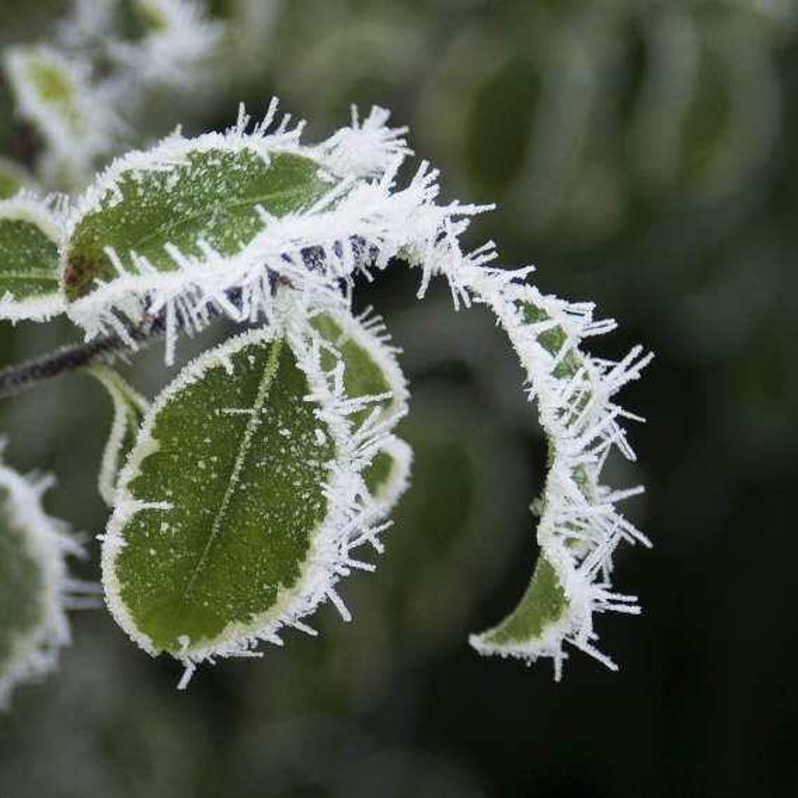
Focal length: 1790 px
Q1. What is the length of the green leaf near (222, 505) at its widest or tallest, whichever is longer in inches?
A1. 1.2 inches

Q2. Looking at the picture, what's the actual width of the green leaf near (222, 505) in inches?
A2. 0.7 inches

